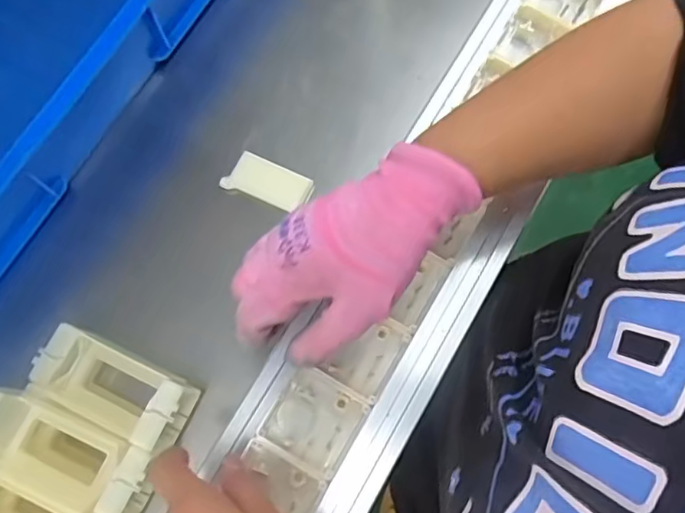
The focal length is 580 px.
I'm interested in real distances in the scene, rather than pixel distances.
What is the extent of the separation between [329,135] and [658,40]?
0.33 m

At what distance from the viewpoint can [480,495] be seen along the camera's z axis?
0.798 feet

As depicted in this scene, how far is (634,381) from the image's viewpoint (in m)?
0.21

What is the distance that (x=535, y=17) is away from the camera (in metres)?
0.42

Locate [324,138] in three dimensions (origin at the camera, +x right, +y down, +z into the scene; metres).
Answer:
(-0.018, -0.116, 0.572)

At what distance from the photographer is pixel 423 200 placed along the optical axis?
28.7 centimetres

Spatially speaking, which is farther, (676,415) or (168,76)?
(168,76)

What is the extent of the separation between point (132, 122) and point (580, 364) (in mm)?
496

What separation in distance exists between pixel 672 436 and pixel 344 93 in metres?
0.46

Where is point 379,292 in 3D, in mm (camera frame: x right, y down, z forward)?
(19, 18, 289)

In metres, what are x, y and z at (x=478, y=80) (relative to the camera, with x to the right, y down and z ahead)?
(0.095, -0.124, 0.405)

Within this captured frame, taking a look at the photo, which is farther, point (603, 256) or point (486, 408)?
point (486, 408)

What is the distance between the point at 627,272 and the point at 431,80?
37.0 centimetres

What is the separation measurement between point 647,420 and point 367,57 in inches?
18.44

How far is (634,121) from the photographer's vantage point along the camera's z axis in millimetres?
301

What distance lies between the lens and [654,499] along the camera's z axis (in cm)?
18.8

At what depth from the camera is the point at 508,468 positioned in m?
0.23

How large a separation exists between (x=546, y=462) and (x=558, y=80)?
0.20 metres

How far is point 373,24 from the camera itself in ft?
1.95

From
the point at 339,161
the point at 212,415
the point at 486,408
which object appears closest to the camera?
the point at 486,408

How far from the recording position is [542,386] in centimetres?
24.6

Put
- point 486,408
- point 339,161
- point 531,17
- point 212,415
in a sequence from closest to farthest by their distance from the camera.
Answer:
point 486,408 < point 531,17 < point 339,161 < point 212,415

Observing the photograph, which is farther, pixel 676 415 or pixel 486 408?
pixel 486 408
